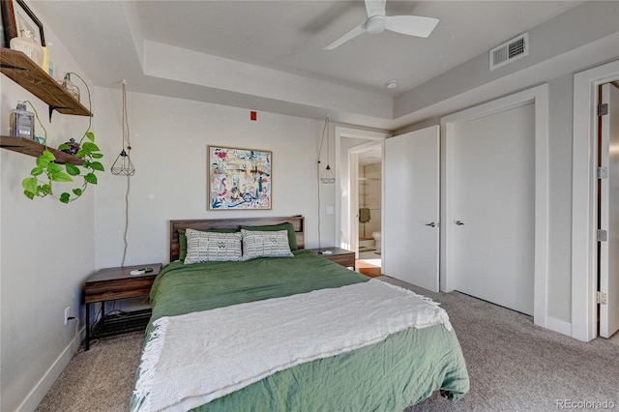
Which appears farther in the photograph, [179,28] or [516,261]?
[516,261]

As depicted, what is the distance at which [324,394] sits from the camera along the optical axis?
3.68ft

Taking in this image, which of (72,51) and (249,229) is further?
(249,229)

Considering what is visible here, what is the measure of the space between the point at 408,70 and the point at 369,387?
2.97 meters

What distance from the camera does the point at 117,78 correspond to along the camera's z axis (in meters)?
2.50

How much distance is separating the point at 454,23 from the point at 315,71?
1339 mm

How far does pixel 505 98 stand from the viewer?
2.83 meters

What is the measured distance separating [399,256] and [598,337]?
2036mm

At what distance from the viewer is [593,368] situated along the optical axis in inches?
76.4

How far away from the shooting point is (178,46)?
254 cm

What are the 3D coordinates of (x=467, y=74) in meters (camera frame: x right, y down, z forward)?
(1.58, -1.31, 2.78)

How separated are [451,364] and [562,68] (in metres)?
2.52

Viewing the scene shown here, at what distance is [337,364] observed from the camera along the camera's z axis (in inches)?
46.5

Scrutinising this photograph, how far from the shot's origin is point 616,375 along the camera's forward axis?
187 cm

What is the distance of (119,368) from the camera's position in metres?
2.00

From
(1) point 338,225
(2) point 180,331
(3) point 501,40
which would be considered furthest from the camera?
(1) point 338,225

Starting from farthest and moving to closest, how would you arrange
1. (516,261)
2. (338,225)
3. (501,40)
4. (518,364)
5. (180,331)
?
(338,225) > (516,261) > (501,40) > (518,364) > (180,331)

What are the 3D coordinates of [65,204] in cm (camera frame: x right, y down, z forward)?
(-181, -1, 207)

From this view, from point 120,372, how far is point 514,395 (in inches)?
102

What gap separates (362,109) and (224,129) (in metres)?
1.70

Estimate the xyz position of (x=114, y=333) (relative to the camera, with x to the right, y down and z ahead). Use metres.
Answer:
(-1.65, 1.08, 2.36)

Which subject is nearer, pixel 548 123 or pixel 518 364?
pixel 518 364

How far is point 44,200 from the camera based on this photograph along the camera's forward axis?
5.82 ft
